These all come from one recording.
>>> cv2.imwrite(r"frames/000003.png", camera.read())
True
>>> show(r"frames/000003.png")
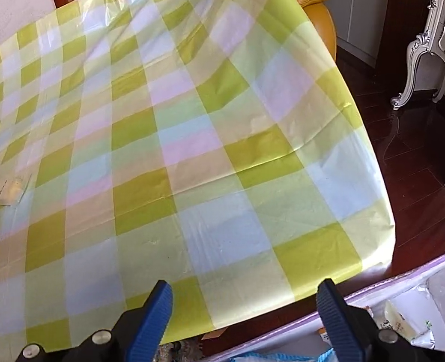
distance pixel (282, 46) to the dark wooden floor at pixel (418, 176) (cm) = 105.1
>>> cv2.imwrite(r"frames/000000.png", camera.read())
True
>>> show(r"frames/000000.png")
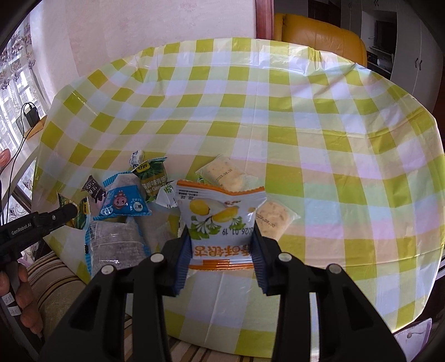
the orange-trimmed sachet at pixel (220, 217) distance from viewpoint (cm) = 10.1
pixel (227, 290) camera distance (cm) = 14.8
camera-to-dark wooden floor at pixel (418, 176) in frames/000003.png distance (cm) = 92.0
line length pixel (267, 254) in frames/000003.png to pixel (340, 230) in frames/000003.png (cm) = 5.8
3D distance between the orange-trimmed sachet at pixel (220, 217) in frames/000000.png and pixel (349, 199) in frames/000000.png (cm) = 21.2
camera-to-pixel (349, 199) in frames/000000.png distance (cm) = 19.9
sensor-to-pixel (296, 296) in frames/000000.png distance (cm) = 5.1
